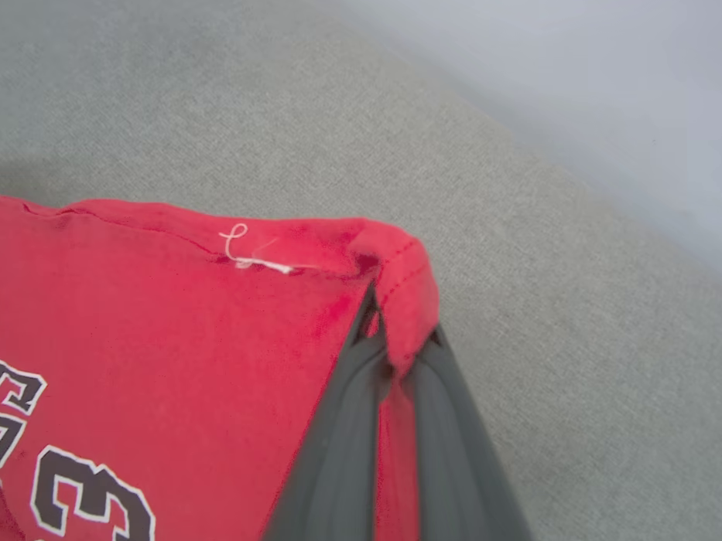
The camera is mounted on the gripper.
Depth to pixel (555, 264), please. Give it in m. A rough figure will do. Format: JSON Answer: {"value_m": 0.27}
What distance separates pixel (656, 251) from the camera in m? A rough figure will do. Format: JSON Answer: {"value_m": 0.29}
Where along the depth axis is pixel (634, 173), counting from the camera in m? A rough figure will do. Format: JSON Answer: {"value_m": 0.41}
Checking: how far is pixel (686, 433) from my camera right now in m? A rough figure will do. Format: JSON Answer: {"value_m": 0.23}
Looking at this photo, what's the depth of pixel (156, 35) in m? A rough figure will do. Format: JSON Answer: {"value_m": 0.34}
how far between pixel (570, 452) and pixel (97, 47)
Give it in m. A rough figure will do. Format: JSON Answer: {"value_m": 0.48}
